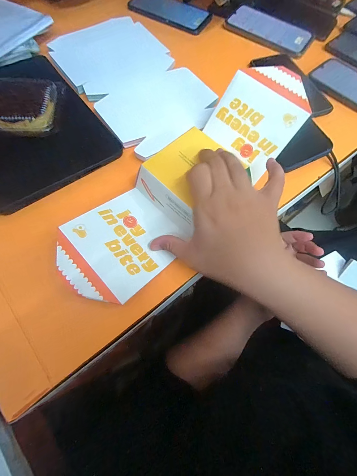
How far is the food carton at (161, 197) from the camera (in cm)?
27.5
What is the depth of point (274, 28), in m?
0.44
